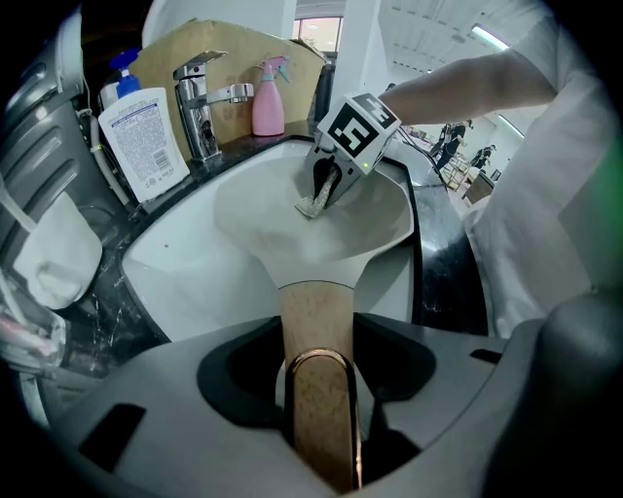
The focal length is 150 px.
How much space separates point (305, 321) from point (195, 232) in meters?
0.216

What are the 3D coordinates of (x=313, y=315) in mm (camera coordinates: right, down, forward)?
(1, 45, 89)

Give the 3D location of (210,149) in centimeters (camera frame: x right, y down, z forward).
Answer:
(-18.7, -17.8, 21.0)

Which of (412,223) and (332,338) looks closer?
(332,338)

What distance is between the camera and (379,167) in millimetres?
286

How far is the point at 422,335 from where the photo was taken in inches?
1.93

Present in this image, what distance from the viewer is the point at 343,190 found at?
0.254 meters

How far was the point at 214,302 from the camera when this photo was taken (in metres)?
0.152

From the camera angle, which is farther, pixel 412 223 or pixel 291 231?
pixel 291 231

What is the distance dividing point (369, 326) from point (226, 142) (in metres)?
0.438

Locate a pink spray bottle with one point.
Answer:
(269, 98)

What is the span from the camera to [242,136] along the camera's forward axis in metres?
0.311

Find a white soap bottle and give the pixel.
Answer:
[144,131]

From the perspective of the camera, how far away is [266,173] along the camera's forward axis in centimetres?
28.2

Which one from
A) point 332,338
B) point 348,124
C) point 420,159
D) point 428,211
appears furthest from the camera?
point 420,159

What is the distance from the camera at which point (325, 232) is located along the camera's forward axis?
272 millimetres

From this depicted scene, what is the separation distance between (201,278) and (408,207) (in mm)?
301

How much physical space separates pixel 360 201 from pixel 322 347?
0.268 m

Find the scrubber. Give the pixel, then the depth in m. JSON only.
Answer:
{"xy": [312, 206], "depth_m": 0.281}

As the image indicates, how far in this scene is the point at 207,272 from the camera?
0.173 meters

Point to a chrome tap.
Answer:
(200, 117)
